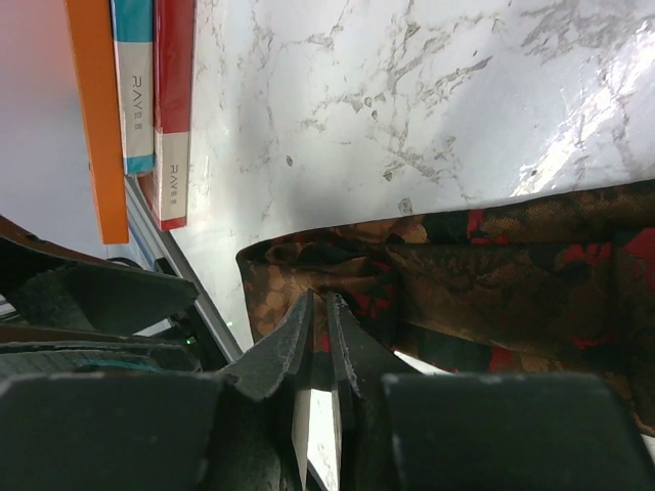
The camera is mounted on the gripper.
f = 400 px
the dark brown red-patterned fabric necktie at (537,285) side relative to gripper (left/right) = right
